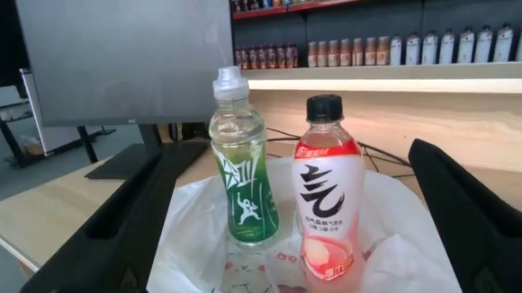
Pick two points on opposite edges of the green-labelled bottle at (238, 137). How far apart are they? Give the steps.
Physical size ≈ 22.5 cm
Endpoints: (224, 68), (260, 245)
Size in the image = √((260 − 224)² + (245 − 68)²) = 181 px
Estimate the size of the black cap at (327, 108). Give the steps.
Physical size ≈ 2.8 cm
Endpoints: (307, 108), (342, 108)
Size in the image = 342 − 307 = 35 px
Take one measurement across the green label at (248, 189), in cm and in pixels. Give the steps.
Physical size ≈ 5.2 cm
Endpoints: (227, 194), (269, 186)
Size in the image = √((269 − 227)² + (194 − 186)²) = 43 px
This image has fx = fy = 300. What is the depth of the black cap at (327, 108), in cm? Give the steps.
Distance from the camera = focal length × physical size ÷ size in the image = 300 × 2.8 ÷ 35 = 24.0 cm
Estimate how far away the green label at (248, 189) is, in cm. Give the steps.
Distance from the camera = focal length × physical size ÷ size in the image = 300 × 5.2 ÷ 43 = 36.3 cm
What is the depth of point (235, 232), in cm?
38.8
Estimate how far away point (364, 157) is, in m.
0.584
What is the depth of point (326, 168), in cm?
23.9
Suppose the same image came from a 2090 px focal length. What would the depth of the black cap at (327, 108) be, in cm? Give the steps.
Distance from the camera = focal length × physical size ÷ size in the image = 2090 × 2.8 ÷ 35 = 167.2 cm
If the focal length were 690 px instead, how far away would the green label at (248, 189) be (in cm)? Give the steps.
Distance from the camera = focal length × physical size ÷ size in the image = 690 × 5.2 ÷ 43 = 83.4 cm
